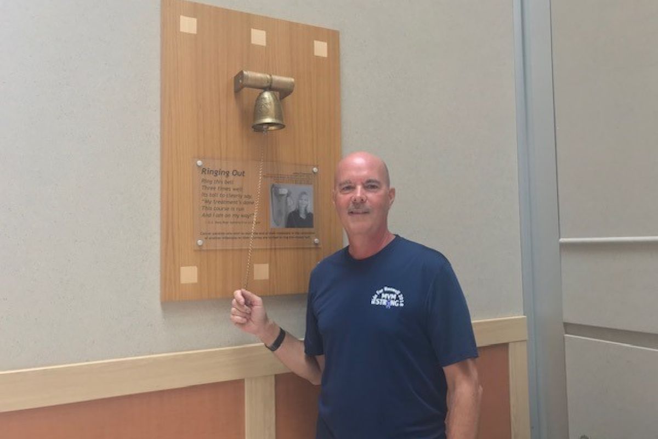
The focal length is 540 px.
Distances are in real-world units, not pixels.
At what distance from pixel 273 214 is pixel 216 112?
12.9 inches

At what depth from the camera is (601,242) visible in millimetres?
1764

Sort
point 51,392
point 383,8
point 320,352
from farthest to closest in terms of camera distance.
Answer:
point 383,8 > point 320,352 > point 51,392

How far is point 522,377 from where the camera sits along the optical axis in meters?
1.99

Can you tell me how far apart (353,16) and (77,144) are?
3.07 feet

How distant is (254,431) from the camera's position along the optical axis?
150 centimetres

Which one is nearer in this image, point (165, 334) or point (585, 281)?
point (165, 334)

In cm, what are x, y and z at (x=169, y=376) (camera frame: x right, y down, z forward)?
(-41, 40, 140)

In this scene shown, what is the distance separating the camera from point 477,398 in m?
1.32

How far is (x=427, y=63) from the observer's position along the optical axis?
189 cm

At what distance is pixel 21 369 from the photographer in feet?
4.12

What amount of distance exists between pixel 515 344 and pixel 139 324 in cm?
132

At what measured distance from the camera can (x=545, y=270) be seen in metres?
1.99

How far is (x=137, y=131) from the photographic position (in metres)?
1.42

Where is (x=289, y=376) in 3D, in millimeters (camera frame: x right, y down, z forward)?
(-116, 458, 1584)

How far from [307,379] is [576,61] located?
1369 millimetres

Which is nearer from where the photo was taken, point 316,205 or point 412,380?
point 412,380

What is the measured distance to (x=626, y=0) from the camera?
5.52 feet

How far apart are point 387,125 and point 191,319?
0.87 m

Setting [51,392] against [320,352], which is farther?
[320,352]

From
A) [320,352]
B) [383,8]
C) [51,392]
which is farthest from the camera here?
[383,8]

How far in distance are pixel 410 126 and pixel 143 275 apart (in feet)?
3.24

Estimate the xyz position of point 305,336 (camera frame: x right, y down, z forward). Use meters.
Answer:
(-0.07, 0.34, 1.56)
